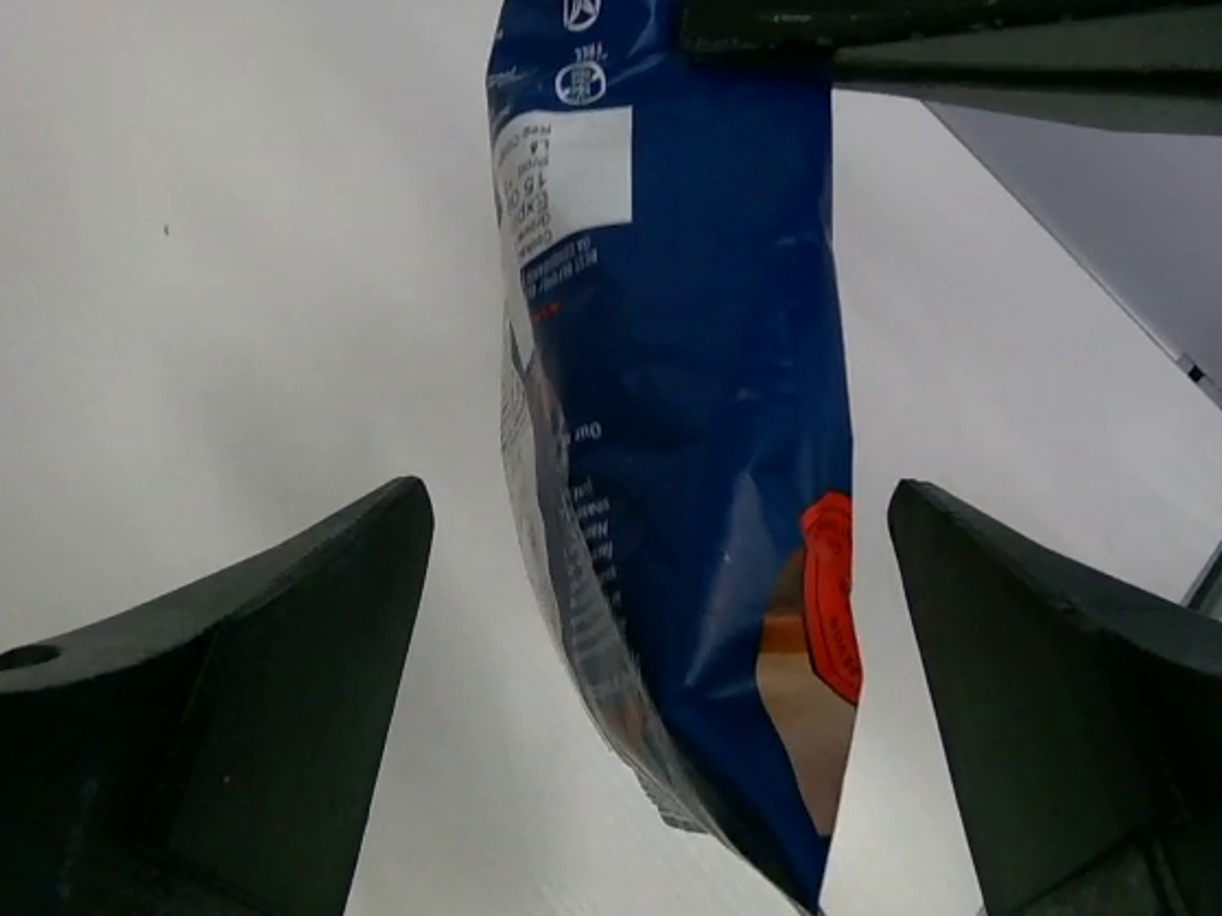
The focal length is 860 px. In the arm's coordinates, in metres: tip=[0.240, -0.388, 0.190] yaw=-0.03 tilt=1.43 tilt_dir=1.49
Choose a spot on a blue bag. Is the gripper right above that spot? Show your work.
Blue bag: pixel (678, 412)
Spot straight below the gripper: (668, 509)
Gap right in the image ≈ -0.012 m
Gap up in the image ≈ -0.004 m
Image right, in the arm's axes = (cos(yaw), sin(yaw)) = (cos(-0.03), sin(-0.03)) = (1.000, -0.030)
Image up, in the arm's axes = (-sin(yaw), cos(yaw)) = (0.030, 1.000)
Move = gap right × image right + gap up × image up = -0.012 × (1.000, -0.030) + (-0.004) × (0.030, 1.000) = (-0.012, -0.004) m
Goal = tip + move = (0.240, -0.388) + (-0.012, -0.004) = (0.228, -0.392) m
Length of the move = √((-0.012)² + (-0.004)²) = 0.013 m
Lined up (within 0.02 m)? 0.013 < 0.02, so yes
